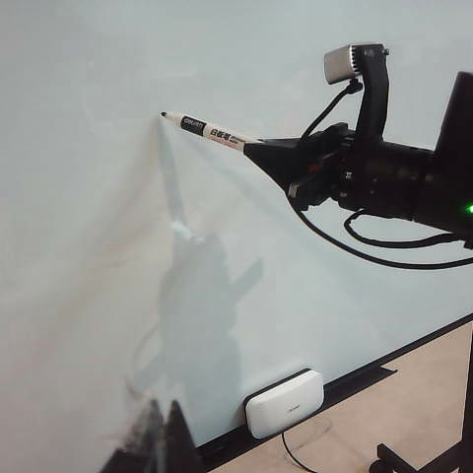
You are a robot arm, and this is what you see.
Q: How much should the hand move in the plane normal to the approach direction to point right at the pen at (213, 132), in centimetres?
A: Right 1.3 cm / down 4.3 cm.
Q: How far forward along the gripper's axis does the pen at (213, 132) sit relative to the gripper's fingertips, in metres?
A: 0.370 m.
